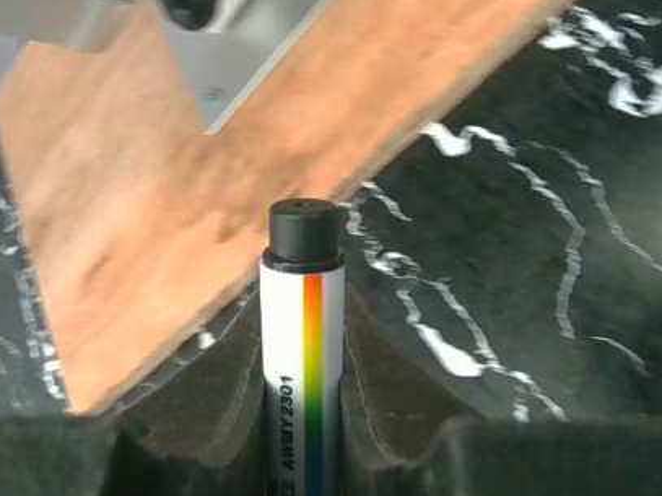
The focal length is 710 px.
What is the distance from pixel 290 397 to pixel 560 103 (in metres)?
0.15

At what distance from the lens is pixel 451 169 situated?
237 millimetres

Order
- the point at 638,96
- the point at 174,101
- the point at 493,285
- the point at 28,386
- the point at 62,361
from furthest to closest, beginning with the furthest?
the point at 28,386, the point at 62,361, the point at 174,101, the point at 493,285, the point at 638,96

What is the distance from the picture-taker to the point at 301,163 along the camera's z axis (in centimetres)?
26.6

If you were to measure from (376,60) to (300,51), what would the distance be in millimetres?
37

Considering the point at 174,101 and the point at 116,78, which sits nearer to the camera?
the point at 174,101

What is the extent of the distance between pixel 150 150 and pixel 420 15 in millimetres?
155

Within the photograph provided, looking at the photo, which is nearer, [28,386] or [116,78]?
[116,78]

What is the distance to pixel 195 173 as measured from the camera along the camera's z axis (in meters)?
0.31

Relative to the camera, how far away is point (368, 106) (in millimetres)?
245

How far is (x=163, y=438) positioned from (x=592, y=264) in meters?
0.16

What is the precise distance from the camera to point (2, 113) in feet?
1.44

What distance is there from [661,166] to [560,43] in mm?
49

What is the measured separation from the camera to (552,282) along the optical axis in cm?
21.5

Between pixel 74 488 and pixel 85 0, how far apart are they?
0.825 ft

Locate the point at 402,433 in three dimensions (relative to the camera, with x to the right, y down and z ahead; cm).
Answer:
(0.8, 1.9, 7.6)

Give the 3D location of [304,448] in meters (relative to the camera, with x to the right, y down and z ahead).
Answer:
(-0.004, 0.029, 0.103)

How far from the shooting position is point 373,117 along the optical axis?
0.24m

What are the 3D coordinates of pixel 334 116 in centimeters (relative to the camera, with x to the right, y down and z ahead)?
(0.1, -4.8, 25.5)

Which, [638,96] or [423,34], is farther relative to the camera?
[423,34]

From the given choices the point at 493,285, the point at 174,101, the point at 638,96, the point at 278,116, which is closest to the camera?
the point at 638,96

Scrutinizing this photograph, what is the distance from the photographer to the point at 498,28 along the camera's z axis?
0.698ft

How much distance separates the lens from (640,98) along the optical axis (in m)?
0.20
